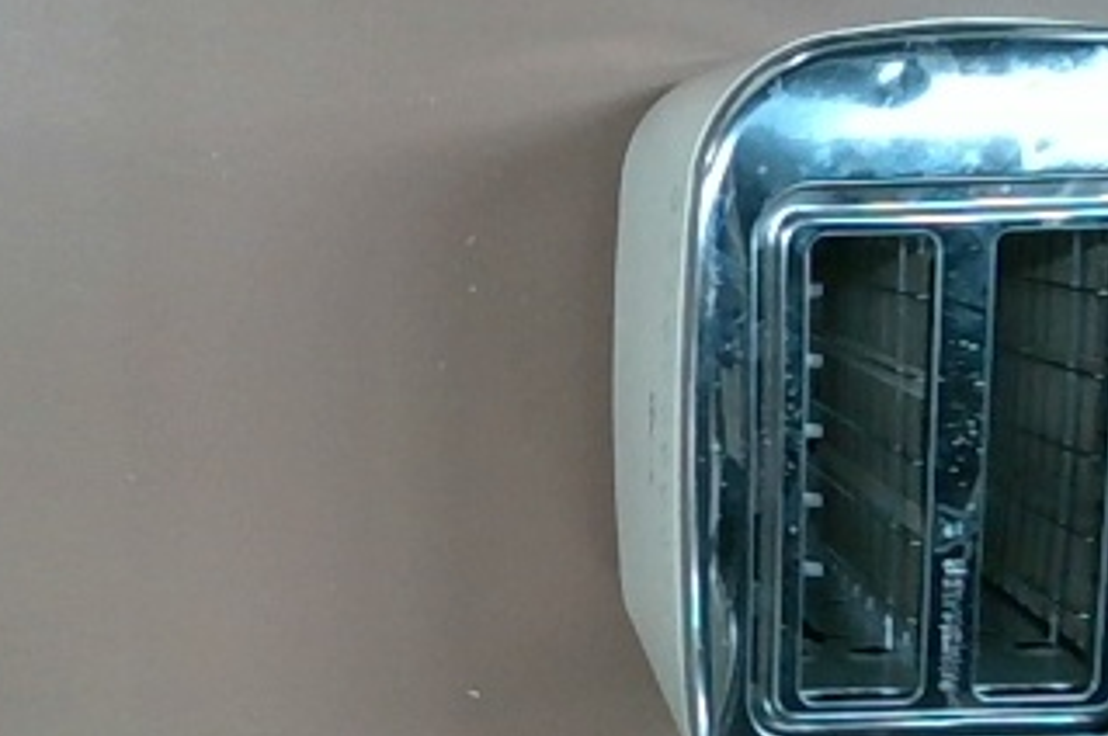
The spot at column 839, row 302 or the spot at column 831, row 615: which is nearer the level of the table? The spot at column 839, row 302
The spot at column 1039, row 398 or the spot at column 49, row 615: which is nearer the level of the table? The spot at column 49, row 615
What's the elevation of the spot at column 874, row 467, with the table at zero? 15.1 cm
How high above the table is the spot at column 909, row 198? 18.2 cm
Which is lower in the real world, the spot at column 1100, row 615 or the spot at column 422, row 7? The spot at column 422, row 7
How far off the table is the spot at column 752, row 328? 17.9 cm
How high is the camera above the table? 56.2 cm
